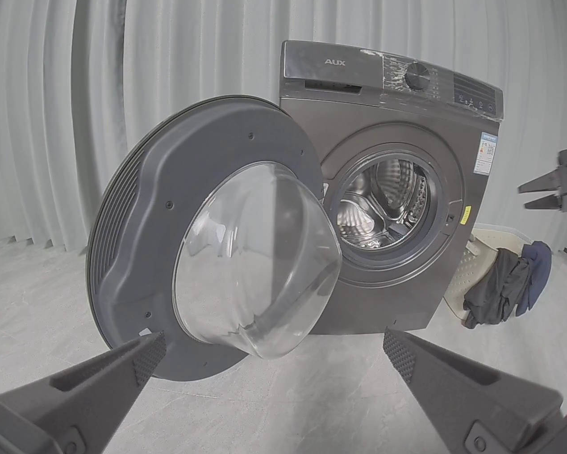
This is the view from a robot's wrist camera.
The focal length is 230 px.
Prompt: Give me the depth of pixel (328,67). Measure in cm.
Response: The depth is 41.5 centimetres.

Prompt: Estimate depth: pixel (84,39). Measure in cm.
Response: I'd estimate 61.0 centimetres.

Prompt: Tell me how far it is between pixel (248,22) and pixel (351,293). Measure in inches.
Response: Best guess: 42.4 inches.

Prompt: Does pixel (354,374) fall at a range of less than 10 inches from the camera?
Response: no

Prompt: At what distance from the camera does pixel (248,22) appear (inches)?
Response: 28.6 inches from the camera.

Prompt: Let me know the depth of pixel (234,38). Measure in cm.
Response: About 74.3 centimetres.

